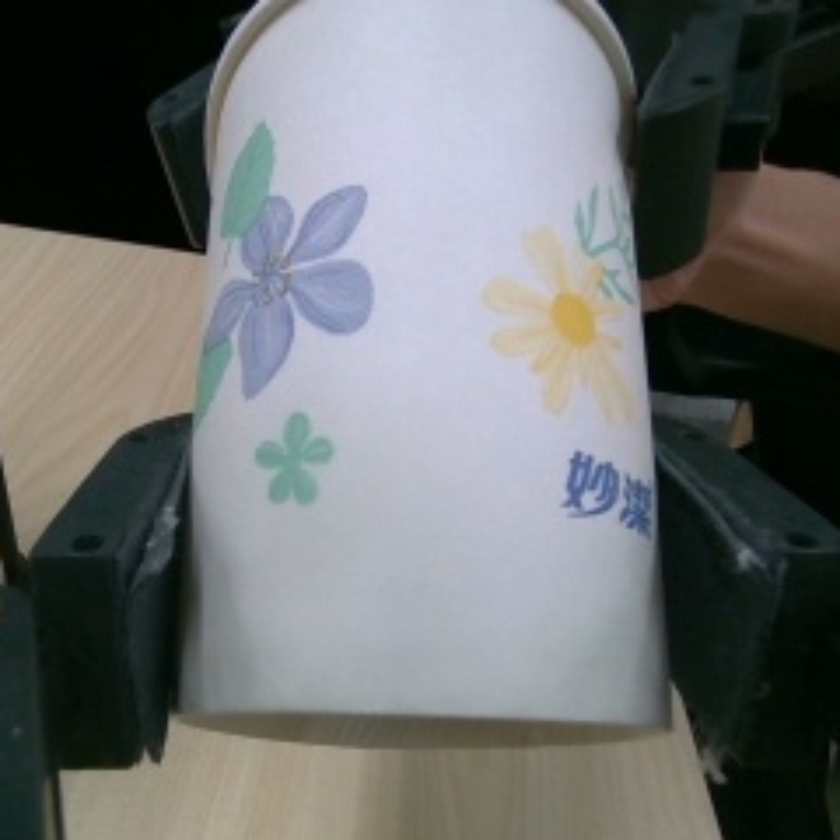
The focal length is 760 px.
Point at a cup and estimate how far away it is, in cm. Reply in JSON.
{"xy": [418, 369], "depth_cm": 6.6}
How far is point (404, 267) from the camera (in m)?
0.069
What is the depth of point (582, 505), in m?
0.067
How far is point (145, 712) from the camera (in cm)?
6.8
